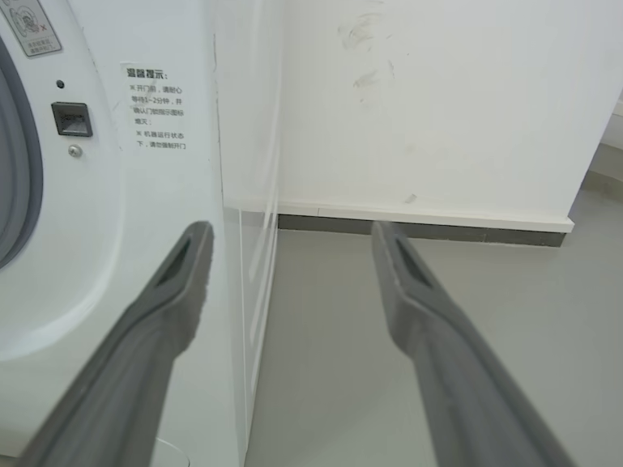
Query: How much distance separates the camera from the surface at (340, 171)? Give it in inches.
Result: 36.2
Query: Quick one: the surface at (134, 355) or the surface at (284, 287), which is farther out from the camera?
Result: surface at (284, 287)
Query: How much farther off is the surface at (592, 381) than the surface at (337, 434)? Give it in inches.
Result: 3.6
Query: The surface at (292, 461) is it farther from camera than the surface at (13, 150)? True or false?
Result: true
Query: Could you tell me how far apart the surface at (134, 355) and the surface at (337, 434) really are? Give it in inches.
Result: 23.2
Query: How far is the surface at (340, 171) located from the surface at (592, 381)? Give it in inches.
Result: 23.7
